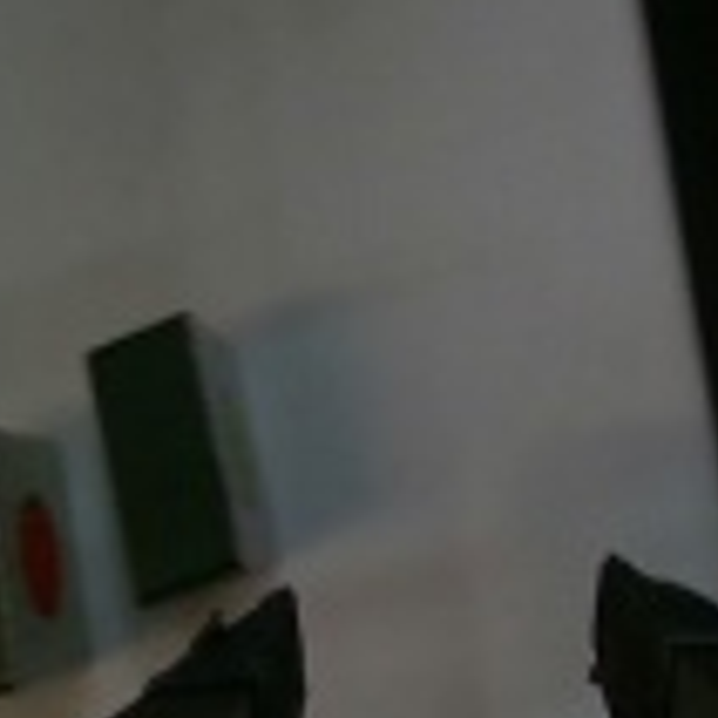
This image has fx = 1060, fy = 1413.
How far does the spot at 477,260 lie from the point of view of this shot? A rough figure will do. -> 0.22 meters.
Tell me the distance from the camera to the spot at 552,172. A rough figure will do. -> 0.22 meters.
The spot at 281,50: less than 0.3 meters from camera? Yes or no? -> Yes.
Can you tell if the spot at 355,10 is more than 0.4 meters away from the camera? Yes or no? -> No.
If I'm looking through this camera, how far away is the spot at 152,660? A rough figure will do. -> 0.22 meters.
What is the depth value of the spot at 132,10? A rough figure will do. -> 0.23 meters.
Can you tell how far the spot at 660,260 is from the camera? A rough figure will do. -> 0.22 meters.
